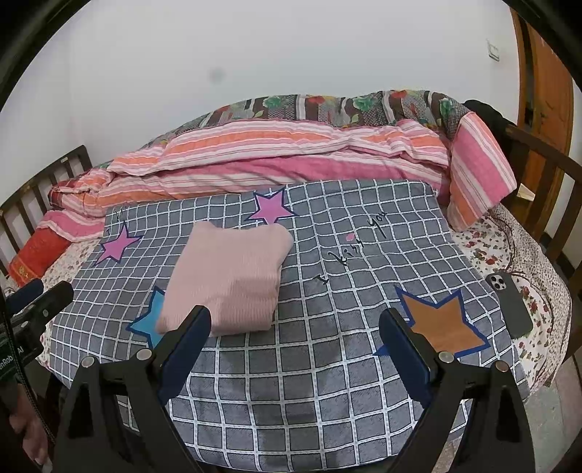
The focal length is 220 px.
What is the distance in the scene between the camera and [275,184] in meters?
0.55

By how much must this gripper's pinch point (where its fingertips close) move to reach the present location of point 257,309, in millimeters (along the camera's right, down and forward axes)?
(-49, 40, 144)

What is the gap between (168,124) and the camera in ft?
2.28

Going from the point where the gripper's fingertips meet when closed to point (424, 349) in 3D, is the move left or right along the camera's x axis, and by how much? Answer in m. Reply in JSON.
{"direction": "right", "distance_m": 0.050}

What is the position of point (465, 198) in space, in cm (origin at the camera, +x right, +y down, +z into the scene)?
(40.4, -11.8, 41.2)

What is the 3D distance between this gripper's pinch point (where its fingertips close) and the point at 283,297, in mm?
219

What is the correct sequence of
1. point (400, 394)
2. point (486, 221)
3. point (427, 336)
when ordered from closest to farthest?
point (400, 394)
point (427, 336)
point (486, 221)

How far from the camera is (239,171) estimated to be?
0.54 meters

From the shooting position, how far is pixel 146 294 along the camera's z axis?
14.15 inches

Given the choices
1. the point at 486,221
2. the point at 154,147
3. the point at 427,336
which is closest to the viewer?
the point at 427,336

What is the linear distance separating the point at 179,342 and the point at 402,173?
22.73 inches

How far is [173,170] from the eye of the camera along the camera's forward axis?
551 millimetres

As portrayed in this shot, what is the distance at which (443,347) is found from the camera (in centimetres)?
24.0

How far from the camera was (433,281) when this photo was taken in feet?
1.10

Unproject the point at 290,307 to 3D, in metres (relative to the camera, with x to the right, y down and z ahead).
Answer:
(-0.008, 0.088, 0.325)

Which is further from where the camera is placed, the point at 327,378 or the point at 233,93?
the point at 233,93

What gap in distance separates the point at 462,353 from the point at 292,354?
0.24 meters

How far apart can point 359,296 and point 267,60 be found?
0.74 metres

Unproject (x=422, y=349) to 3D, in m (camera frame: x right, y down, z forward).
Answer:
(0.051, 0.040, 0.073)

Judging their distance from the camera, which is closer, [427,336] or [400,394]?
[400,394]

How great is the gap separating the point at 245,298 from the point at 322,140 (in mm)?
438

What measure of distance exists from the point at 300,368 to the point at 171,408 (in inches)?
7.91

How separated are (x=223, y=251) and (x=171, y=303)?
0.14 m

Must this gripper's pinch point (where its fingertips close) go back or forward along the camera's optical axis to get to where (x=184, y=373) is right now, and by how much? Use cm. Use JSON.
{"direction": "back", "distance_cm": 5.3}

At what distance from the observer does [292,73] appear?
0.56 m

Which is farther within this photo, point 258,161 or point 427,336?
point 258,161

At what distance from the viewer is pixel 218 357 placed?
0.881ft
